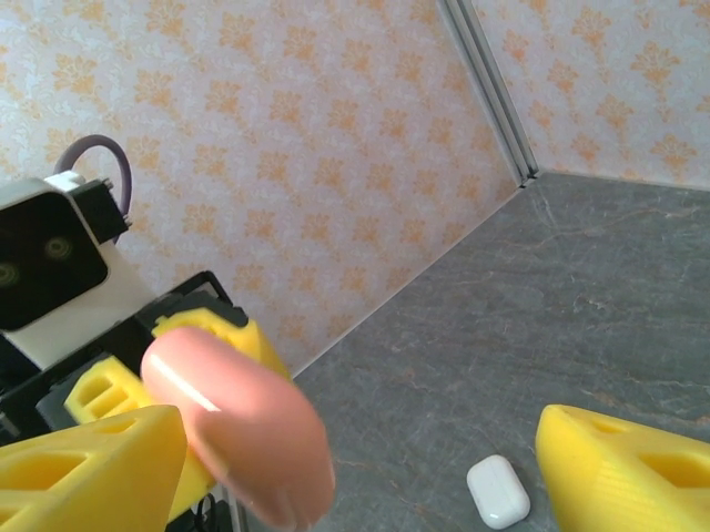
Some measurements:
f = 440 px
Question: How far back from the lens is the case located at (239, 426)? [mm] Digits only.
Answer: 92

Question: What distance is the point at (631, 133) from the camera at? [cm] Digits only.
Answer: 61.3

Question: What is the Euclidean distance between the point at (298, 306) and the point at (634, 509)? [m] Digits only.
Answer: 0.733

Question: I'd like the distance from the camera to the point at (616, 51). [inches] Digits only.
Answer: 21.8

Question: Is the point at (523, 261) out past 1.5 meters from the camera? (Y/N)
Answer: N

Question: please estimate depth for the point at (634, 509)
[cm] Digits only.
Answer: 6.3

